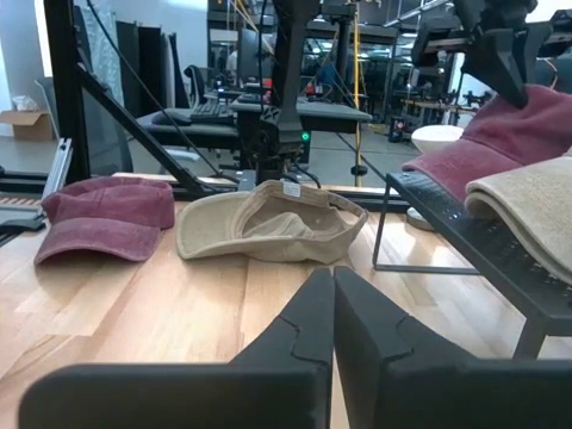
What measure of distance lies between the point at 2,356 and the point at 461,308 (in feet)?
1.559

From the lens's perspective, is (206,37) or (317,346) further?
(206,37)

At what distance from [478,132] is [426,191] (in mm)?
90

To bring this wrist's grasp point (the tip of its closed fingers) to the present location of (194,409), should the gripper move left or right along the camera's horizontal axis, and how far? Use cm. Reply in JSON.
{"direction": "left", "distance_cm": 2.2}

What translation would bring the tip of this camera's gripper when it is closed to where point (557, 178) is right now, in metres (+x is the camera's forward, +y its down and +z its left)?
(0.153, -0.044, -0.175)

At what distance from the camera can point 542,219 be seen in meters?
0.243

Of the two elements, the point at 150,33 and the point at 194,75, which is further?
the point at 194,75

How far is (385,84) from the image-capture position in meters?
4.397

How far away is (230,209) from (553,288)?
1.520ft

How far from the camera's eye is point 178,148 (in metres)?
1.264

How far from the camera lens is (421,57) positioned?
40.8 centimetres

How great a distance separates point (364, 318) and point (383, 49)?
4.682 meters

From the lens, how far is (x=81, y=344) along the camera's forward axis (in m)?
0.357

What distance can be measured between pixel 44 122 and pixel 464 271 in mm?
4675

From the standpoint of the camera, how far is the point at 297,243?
52.4cm

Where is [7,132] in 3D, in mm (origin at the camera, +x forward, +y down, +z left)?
(4122, -859, 2921)

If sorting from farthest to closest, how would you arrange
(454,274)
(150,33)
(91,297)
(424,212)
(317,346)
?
(150,33)
(454,274)
(91,297)
(424,212)
(317,346)

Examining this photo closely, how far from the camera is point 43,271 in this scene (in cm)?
47.5

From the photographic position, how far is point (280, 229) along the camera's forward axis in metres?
0.607

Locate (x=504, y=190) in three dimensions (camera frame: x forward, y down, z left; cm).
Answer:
(26.3, -1.7, -15.2)

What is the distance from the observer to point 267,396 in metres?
0.035

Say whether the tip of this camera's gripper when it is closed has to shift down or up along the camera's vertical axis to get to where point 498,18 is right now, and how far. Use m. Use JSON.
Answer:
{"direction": "up", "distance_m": 0.222}

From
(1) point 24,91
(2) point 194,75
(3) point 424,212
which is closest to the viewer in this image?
(3) point 424,212

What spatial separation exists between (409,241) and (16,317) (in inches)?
21.24

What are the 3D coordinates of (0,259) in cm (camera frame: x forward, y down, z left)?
(49.8, 5.7, 36.2)

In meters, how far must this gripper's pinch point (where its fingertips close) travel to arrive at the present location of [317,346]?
0.047

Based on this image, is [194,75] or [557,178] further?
[194,75]
